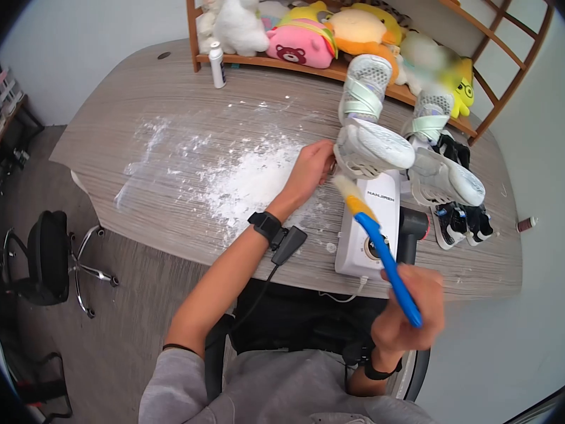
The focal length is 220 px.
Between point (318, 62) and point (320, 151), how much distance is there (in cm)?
31.2

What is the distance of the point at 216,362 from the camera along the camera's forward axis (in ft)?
1.263

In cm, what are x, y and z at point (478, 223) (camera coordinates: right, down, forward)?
(48.1, 3.2, 37.0)

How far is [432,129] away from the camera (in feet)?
1.008

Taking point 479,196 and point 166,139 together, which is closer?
point 479,196

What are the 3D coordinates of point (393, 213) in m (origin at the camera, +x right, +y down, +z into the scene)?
(0.193, 0.004, 0.345)

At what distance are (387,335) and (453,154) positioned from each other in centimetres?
53.1

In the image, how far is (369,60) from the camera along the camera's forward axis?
0.264 meters

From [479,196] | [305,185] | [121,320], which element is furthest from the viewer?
[121,320]

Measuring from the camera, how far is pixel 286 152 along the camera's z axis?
45.5 centimetres

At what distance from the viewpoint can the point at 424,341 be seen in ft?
0.436

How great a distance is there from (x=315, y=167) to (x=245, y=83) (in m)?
0.389

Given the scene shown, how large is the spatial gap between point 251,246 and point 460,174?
309mm

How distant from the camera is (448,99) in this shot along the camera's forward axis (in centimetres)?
25.7

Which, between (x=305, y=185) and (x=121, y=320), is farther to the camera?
(x=121, y=320)

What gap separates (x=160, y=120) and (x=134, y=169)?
154 mm

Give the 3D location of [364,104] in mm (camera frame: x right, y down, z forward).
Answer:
(137, -181, 314)

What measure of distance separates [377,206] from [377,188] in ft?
0.112

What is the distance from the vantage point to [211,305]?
28.7 centimetres

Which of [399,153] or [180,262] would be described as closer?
[399,153]

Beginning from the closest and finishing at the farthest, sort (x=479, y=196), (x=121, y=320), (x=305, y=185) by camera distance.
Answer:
1. (x=479, y=196)
2. (x=305, y=185)
3. (x=121, y=320)

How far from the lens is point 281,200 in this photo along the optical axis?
35.2cm

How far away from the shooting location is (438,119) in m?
0.295
